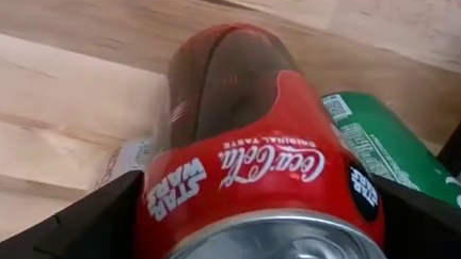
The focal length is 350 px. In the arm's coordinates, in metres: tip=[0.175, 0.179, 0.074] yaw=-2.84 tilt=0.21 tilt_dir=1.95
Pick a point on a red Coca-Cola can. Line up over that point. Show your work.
Red Coca-Cola can: pixel (259, 222)
Spot straight below the gripper: (261, 183)
Offset right in the picture ≈ -0.005 m
Offset up in the picture ≈ 0.022 m (measured parallel to the ground, though from here the point appears below the landing spot)
Picture right, in the arm's axes = (cos(yaw), sin(yaw)) = (cos(-2.84), sin(-2.84)) = (-0.955, -0.297)
Picture up, in the arm's axes = (-sin(yaw), cos(yaw)) = (0.297, -0.955)
Move = offset right × picture right + offset up × picture up = -0.005 × (-0.955, -0.297) + 0.022 × (0.297, -0.955) = (0.011, -0.020) m
Target = tip + move = (0.175, 0.179) + (0.011, -0.020) = (0.186, 0.159) m
Length of the move = √(0.011² + (-0.020)²) = 0.023 m
Lined up already (within 0.02 m)? 0.023 ≥ 0.02, so no
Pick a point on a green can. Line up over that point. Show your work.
Green can: pixel (396, 151)
Spot straight below the gripper: (261, 183)
Offset right in the picture ≈ 0.056 m
Offset up in the picture ≈ -0.007 m (measured parallel to the ground, though from here the point appears above the landing spot)
Picture right, in the arm's axes = (cos(yaw), sin(yaw)) = (cos(-2.84), sin(-2.84)) = (-0.955, -0.297)
Picture up, in the arm's axes = (-sin(yaw), cos(yaw)) = (0.297, -0.955)
Move = offset right × picture right + offset up × picture up = 0.056 × (-0.955, -0.297) + (-0.007) × (0.297, -0.955) = (-0.056, -0.010) m
Target = tip + move = (0.175, 0.179) + (-0.056, -0.010) = (0.119, 0.169) m
Length of the move = √((-0.056)² + (-0.010)²) = 0.057 m
Lined up already (within 0.02 m)? 0.057 ≥ 0.02, so no
